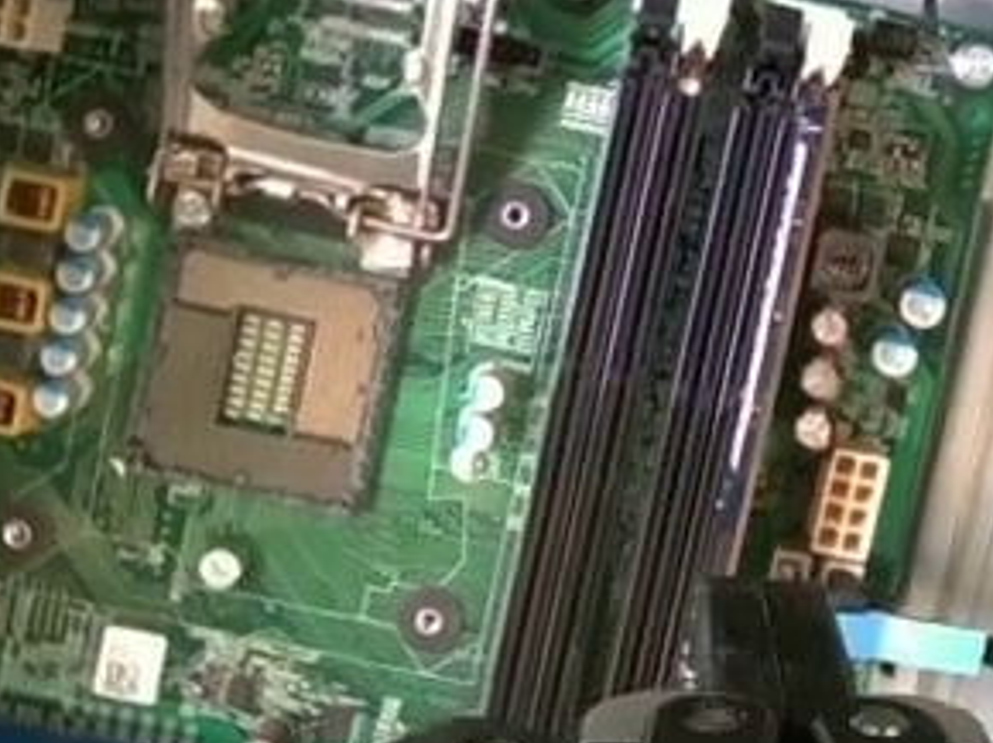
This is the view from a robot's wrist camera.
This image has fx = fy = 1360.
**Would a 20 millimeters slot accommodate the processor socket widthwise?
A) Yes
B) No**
B

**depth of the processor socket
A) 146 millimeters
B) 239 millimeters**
B

